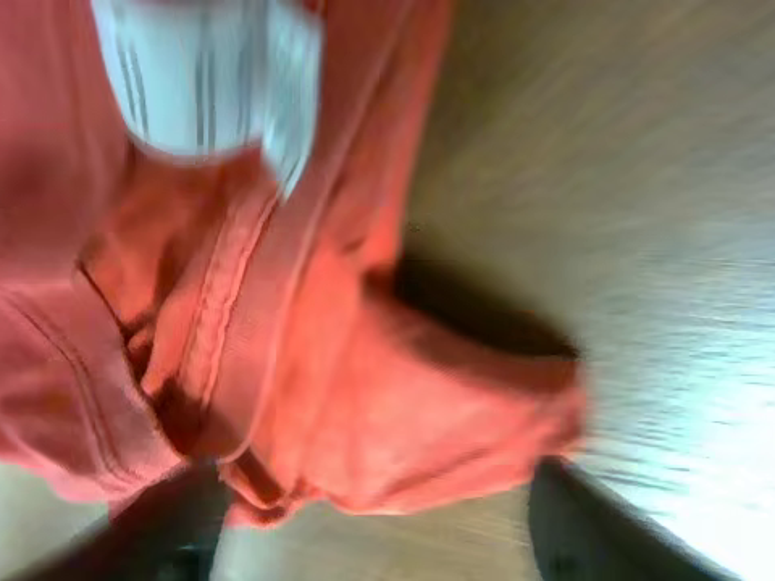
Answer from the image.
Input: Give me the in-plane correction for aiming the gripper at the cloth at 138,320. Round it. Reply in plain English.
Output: Approximately 6cm to the left and 0cm up.
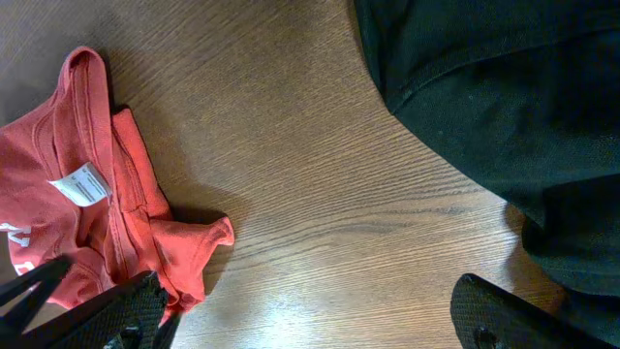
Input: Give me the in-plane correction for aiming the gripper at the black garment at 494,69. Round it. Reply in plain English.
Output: Approximately 9cm to the right and 5cm up.
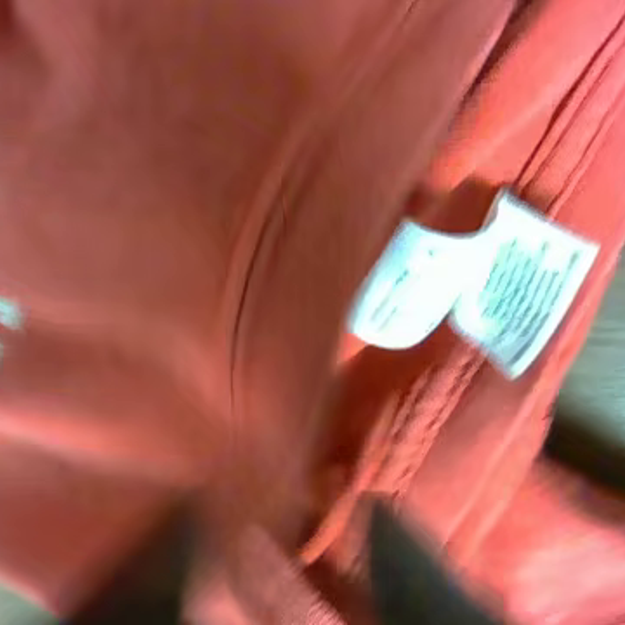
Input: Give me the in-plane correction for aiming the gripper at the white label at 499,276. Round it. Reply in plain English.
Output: Approximately 5cm to the right and 3cm up.
